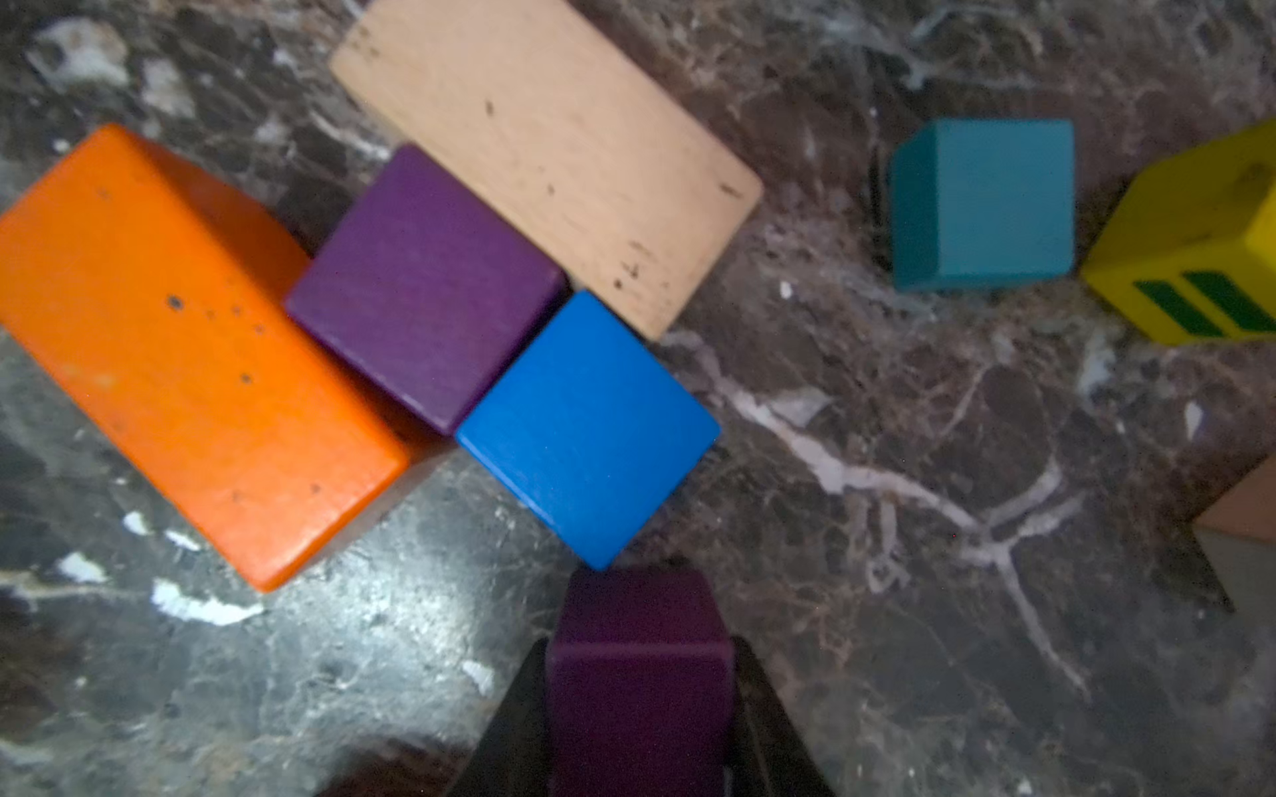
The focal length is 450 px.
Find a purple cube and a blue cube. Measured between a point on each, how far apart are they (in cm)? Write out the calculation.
Purple cube: at (425, 289), depth ≈ 6.6 cm
Blue cube: at (587, 428), depth ≈ 6.8 cm
Gap in the image plane ≈ 3.0 cm
Depth gap = 6.8 - 6.6 = 0.2 cm
Straight-line distance = √(gap in the image plane² + depth gap²) = √(3.0² + 0.2²) = 3.0 cm
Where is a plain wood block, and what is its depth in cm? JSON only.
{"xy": [547, 153], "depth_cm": 6.7}
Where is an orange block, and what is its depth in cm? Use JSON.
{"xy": [172, 345], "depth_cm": 6.3}
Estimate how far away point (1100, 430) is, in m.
0.11
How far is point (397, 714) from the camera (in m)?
0.10
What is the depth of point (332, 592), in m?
0.09
